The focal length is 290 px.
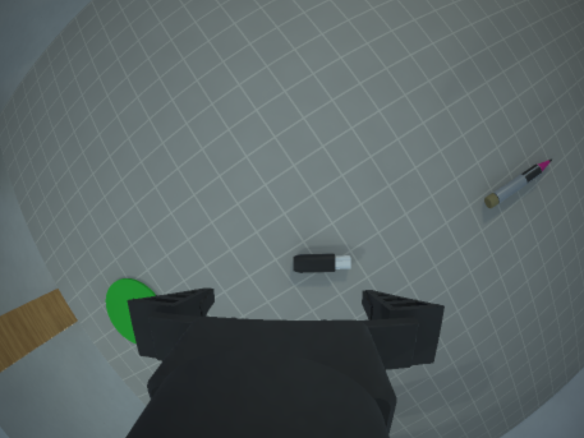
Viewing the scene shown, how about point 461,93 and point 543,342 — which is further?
point 543,342

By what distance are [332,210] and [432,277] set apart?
131 mm

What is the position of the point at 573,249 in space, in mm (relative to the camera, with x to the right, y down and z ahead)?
(379, 44, 267)

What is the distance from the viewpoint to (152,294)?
1.002ft

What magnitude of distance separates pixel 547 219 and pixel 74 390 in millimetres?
2281

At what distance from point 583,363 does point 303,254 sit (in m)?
0.544

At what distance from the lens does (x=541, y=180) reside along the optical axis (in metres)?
0.261

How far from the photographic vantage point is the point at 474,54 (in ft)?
0.817

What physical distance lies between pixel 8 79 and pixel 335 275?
2.176m

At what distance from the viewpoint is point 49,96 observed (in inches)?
11.34

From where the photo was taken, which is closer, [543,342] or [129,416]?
[543,342]

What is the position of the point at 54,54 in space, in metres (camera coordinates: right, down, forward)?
(-0.347, -0.233, 0.280)

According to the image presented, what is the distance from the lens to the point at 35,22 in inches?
39.94

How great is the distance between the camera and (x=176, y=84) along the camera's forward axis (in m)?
0.277

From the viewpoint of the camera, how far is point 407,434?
12.49 inches

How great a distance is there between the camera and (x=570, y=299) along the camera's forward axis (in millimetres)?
276

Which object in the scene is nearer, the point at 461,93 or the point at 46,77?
the point at 461,93
